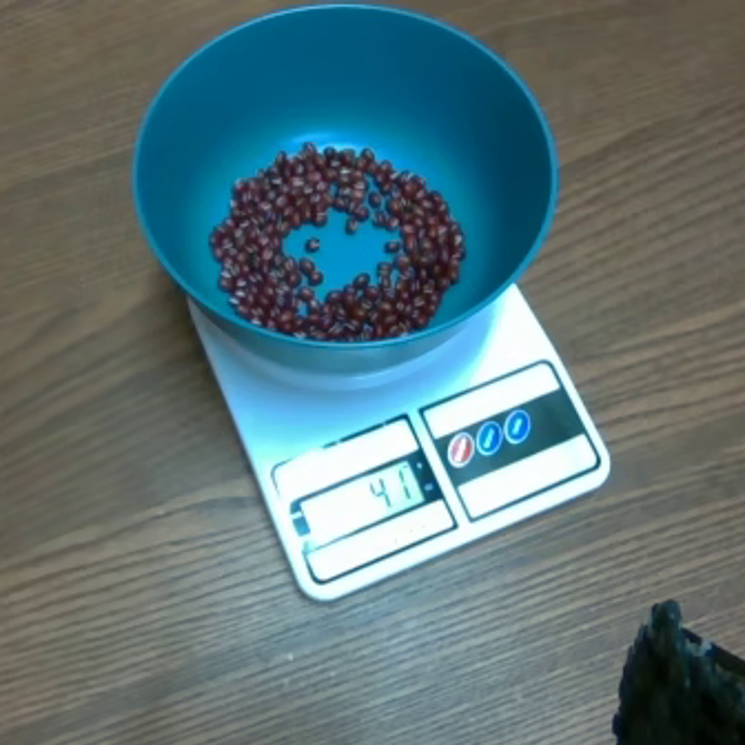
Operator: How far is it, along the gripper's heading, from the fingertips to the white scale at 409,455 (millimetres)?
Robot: The axial distance from the jaws to the white scale at 409,455 is 209mm.
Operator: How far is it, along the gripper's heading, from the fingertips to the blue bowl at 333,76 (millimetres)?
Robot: The axial distance from the jaws to the blue bowl at 333,76 is 301mm.
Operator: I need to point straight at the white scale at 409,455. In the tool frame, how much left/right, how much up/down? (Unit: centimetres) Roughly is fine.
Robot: The in-plane displacement from the gripper axis to the white scale at 409,455 amounts to 5cm right and 9cm down.
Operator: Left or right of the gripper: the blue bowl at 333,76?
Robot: Measured against the claw, the blue bowl at 333,76 lies right.
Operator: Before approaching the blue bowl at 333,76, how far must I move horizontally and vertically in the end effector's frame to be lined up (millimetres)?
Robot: The alignment correction needed for the blue bowl at 333,76 in the gripper's own frame is 18mm right and 60mm up.
